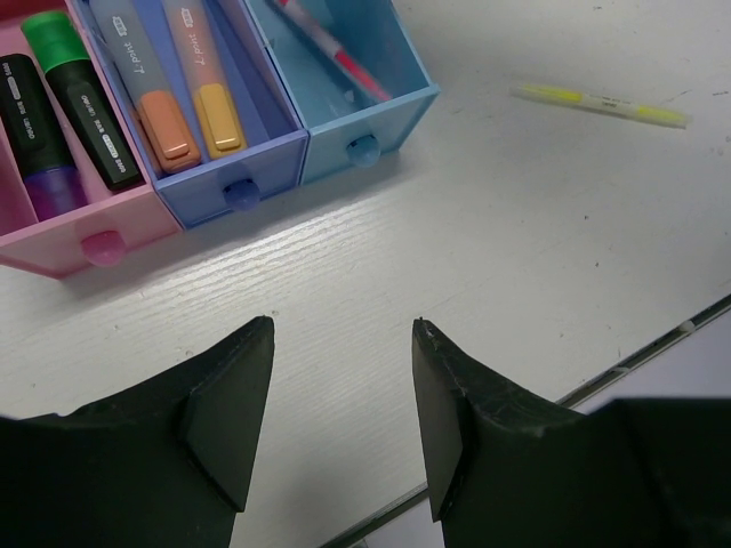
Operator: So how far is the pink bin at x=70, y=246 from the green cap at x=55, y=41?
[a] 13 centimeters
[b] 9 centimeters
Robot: a
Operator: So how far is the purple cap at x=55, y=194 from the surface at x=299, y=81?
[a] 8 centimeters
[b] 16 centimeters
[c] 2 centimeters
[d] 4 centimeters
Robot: b
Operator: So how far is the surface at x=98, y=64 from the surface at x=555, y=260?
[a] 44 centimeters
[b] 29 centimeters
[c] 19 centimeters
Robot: b
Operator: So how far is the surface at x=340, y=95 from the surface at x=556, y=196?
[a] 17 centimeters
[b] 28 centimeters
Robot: a
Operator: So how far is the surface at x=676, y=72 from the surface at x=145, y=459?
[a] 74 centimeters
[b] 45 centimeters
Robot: b
